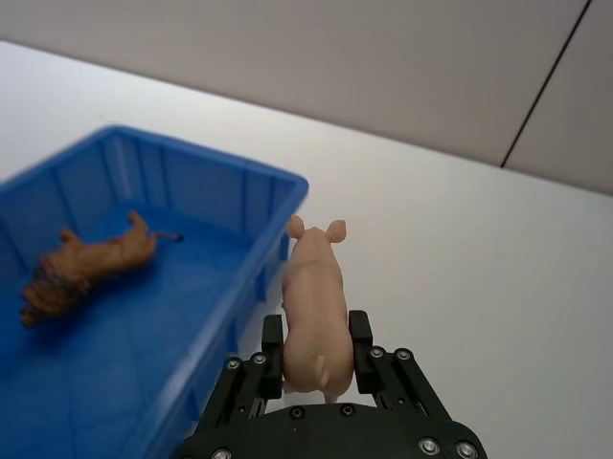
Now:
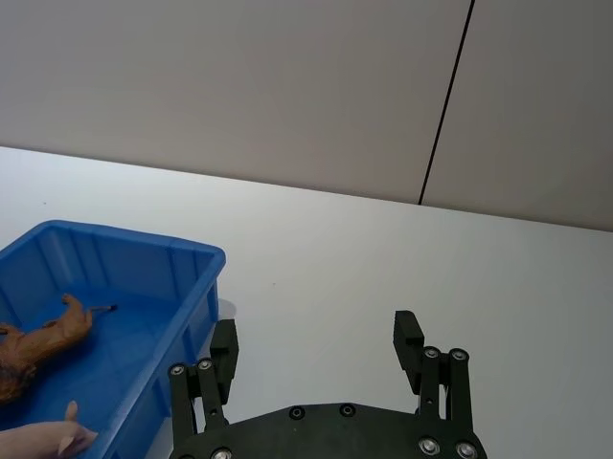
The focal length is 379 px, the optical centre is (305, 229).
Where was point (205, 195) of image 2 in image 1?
[269, 129]
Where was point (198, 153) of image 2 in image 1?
[264, 83]
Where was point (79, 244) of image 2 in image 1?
[144, 156]
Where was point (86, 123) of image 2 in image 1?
[148, 38]
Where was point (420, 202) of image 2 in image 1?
[503, 164]
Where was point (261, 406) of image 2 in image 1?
hidden
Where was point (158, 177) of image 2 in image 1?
[219, 105]
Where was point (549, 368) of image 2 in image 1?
out of view
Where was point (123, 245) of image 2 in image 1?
[192, 162]
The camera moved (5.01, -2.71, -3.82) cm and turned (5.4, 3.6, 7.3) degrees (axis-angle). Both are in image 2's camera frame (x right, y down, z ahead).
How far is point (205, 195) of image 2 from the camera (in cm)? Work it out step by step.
Same point in image 1: (269, 129)
Lens distortion: small
Without the rotation = (269, 129) rotated by (-5.4, -3.6, -7.3) degrees = (236, 172)
Shift in x = 236 − 205 = 31 px
Pixels from centre = 236 − 305 = -69 px
Depth = (focal length × move right − pixels from centre × move ahead) ÷ shift = (379 × 5.01 − (-69) × (-3.82)) ÷ 31 = (1898.79 − 263.58) ÷ 31 = 1635.21 ÷ 31 = 52.7 cm
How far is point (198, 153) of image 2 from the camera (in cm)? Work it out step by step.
Same point in image 1: (264, 83)
Lens distortion: small
Without the rotation = (264, 83) rotated by (-5.4, -3.6, -7.3) degrees = (226, 129)
Shift in x = 226 − 198 = 28 px
Pixels from centre = 226 − 305 = -79 px
Depth = (focal length × move right − pixels from centre × move ahead) ÷ shift = (379 × 5.01 − (-79) × (-3.82)) ÷ 28 = (1898.79 − 301.78) ÷ 28 = 1597.01 ÷ 28 = 57.0 cm
